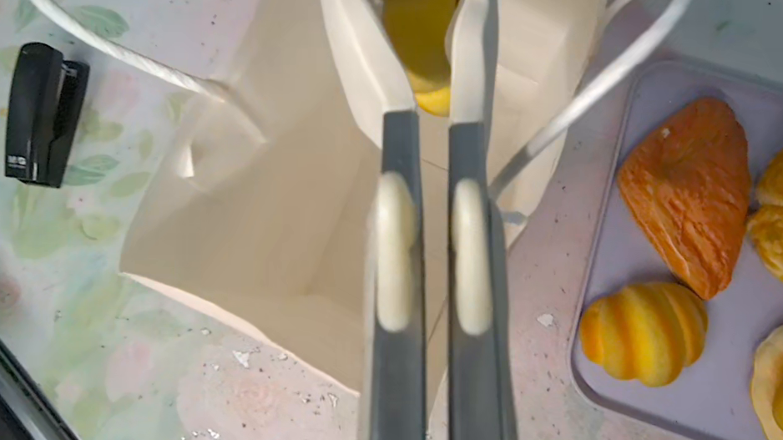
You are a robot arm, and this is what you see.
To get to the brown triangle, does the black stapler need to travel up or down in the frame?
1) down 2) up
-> 1)
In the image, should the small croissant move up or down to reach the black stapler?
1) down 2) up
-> 2)
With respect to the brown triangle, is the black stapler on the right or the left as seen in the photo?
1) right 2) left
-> 2)
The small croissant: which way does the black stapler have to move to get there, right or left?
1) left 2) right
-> 2)
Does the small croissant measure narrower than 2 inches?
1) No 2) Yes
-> 1)
